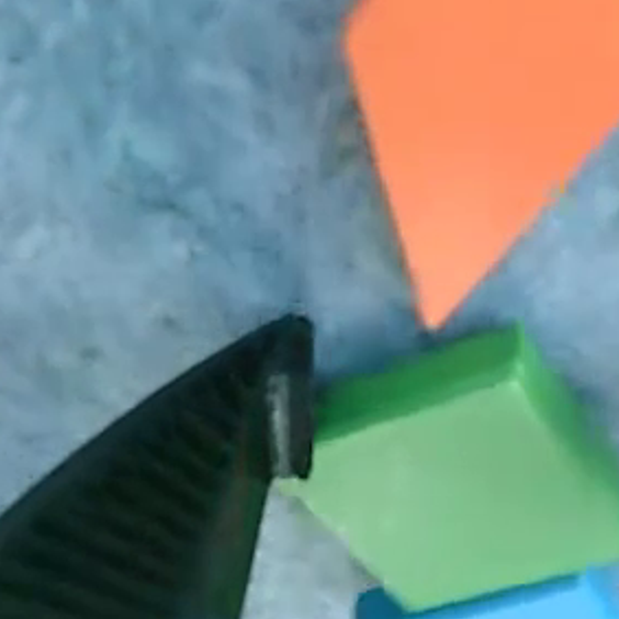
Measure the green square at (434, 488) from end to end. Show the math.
Real size ≈ 3.8 cm
Edges: (328, 524), (603, 432)
Apparent size = √((603 - 328)² + (524 - 432)²) = 290 px
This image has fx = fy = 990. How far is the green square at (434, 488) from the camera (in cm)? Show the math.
Distance = focal length · real size / apparent size = 990 · 3.8 / 290 = 13.0 cm
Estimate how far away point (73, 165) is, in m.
0.107
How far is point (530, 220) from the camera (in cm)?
9.7
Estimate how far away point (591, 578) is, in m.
0.132
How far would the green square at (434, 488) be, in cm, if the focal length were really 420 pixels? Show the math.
Distance = focal length · real size / apparent size = 420 · 3.8 / 290 = 5.5 cm
